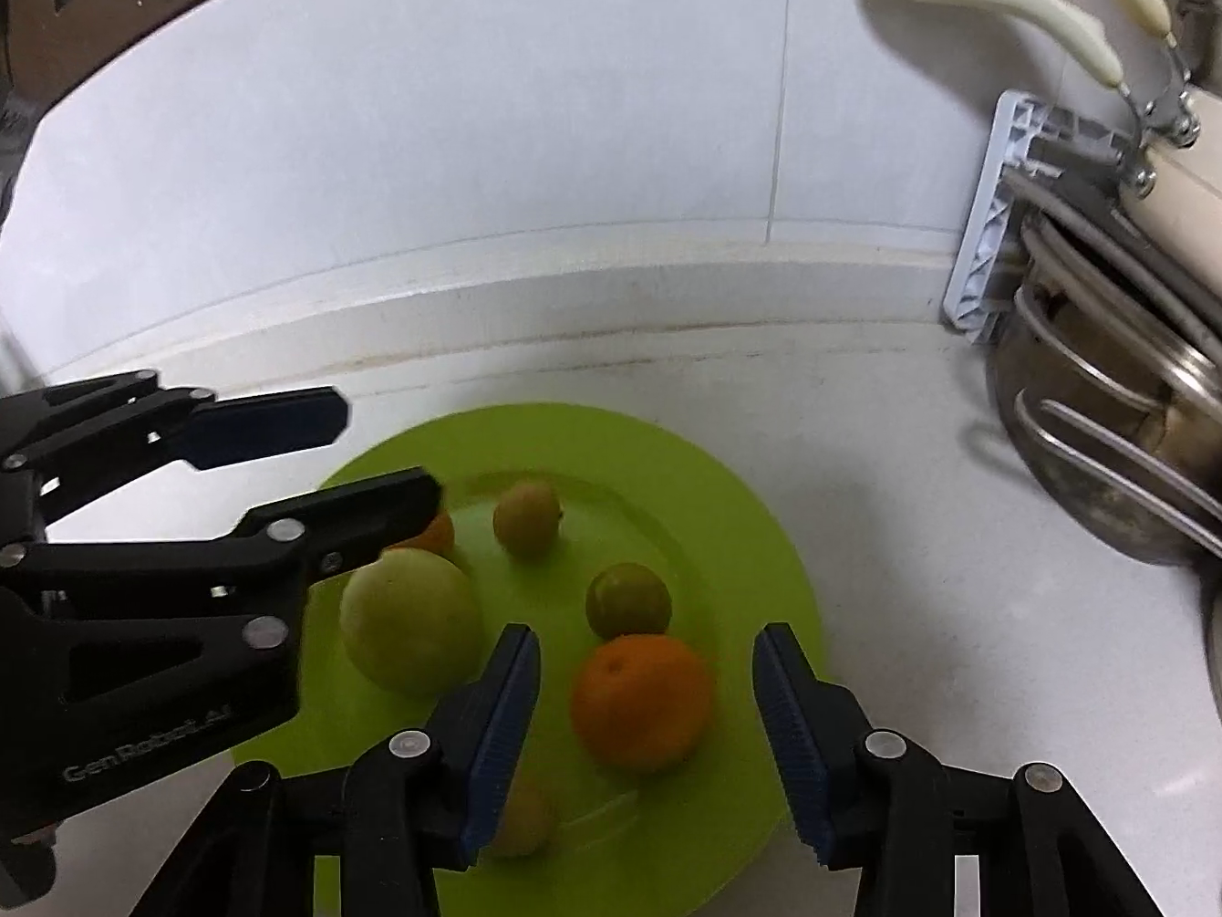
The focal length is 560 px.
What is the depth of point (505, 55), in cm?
20.1
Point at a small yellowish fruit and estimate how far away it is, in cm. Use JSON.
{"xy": [524, 815], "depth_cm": 13.6}
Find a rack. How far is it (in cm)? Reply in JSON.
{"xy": [993, 222], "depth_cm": 24.6}
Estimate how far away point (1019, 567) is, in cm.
21.1
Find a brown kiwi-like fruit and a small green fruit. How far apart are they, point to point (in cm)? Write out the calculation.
Brown kiwi-like fruit: at (527, 518), depth ≈ 20.0 cm
Small green fruit: at (628, 599), depth ≈ 17.8 cm
Difference in the image plane ≈ 4.5 cm
Depth difference = 20.0 - 17.8 = 2.2 cm
Straight-line distance = √(difference in the image plane² + depth difference²) = √(4.5² + 2.2²) = 5.0 cm
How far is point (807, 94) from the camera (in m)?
0.229
